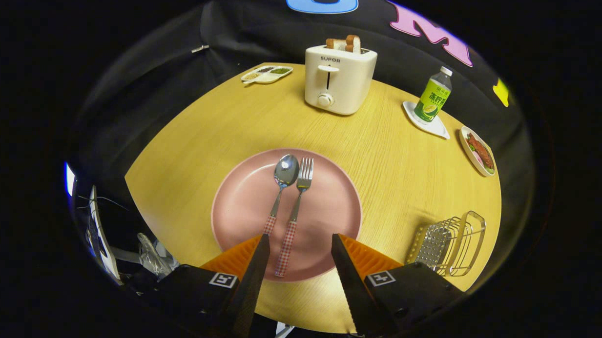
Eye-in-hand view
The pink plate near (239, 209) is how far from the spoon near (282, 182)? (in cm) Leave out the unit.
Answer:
8
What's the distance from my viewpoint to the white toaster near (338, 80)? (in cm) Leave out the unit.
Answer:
25
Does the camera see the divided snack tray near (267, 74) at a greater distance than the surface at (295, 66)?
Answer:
No.
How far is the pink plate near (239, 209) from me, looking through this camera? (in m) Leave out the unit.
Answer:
0.20
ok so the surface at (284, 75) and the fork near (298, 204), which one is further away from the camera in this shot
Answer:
surface at (284, 75)
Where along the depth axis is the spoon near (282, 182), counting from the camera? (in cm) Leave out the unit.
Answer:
23
